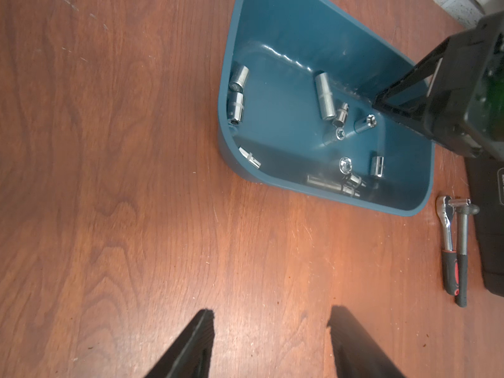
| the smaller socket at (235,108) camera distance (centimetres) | 20.5 |
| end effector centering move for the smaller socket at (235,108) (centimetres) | left 3.8 and up 6.3 |
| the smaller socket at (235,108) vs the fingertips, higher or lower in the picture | higher |
